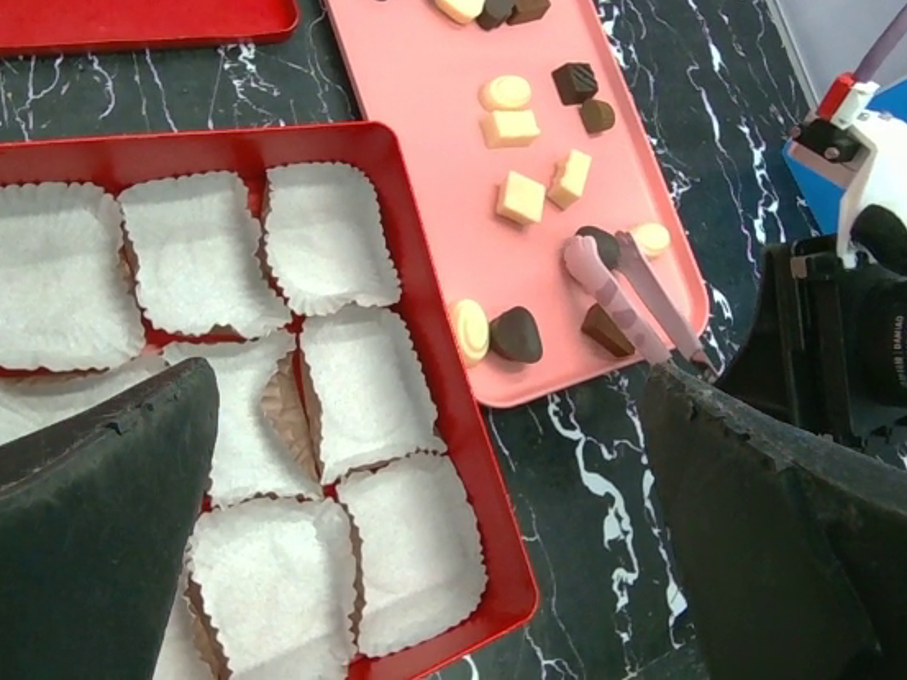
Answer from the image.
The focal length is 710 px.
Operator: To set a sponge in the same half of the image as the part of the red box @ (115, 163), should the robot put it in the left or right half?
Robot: Left.
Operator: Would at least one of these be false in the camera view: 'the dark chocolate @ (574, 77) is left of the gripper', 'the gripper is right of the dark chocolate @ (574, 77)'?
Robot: Yes.
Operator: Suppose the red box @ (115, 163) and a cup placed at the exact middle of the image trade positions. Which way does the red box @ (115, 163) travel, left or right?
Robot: Right.
